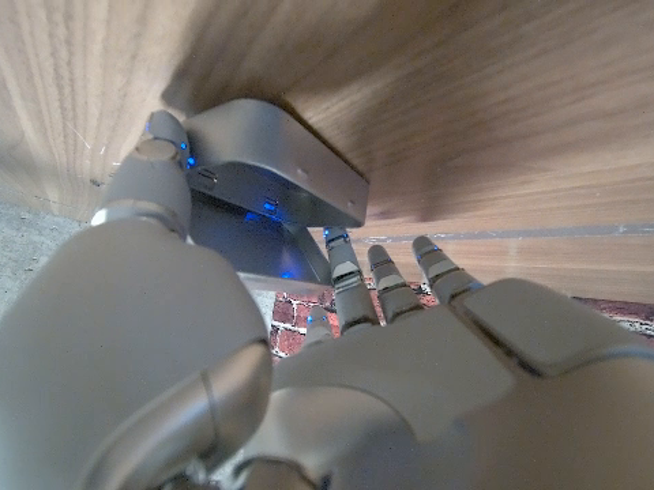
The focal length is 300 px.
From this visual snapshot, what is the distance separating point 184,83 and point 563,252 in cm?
25.1

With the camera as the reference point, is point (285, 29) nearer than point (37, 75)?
Yes

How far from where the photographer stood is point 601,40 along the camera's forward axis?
7.0 centimetres

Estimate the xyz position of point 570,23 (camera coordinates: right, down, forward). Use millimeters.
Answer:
(51, -43, 67)

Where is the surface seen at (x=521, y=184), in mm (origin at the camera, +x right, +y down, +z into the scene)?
(85, -24, 138)

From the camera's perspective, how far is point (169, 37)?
8.9 centimetres

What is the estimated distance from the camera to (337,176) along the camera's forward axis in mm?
130

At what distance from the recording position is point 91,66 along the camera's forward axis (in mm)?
108

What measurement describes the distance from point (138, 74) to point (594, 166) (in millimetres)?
168

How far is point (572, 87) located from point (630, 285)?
0.283 meters

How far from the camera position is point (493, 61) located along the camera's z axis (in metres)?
0.079

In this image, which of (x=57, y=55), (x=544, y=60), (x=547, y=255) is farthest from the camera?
(x=547, y=255)

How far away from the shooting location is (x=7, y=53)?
0.110 m

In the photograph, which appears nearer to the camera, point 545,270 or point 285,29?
point 285,29

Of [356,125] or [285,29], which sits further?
[356,125]

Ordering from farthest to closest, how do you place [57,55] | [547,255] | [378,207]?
[547,255] > [378,207] > [57,55]

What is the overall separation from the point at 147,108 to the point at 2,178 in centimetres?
37.7

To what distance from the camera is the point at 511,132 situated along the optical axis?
105 mm

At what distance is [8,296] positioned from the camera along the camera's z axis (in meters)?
0.568

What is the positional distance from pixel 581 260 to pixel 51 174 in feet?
1.502

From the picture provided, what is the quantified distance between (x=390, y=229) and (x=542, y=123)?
152mm

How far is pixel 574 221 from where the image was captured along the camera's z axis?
16.5 centimetres

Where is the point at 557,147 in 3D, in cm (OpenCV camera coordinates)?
(7.9, -3.0, 10.8)
